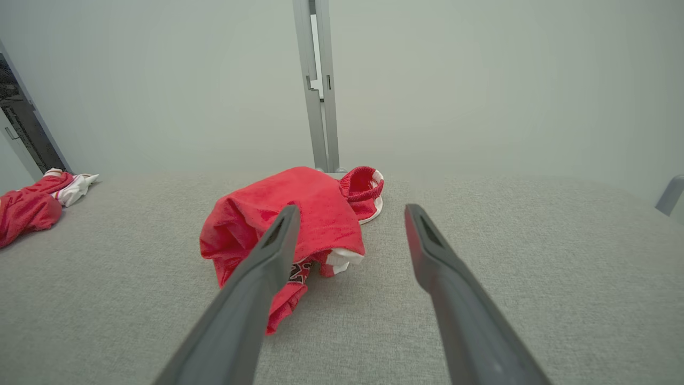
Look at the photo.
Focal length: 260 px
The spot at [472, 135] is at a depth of 69 cm.
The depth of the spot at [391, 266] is 26 cm.
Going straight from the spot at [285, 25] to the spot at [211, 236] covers 60 cm.
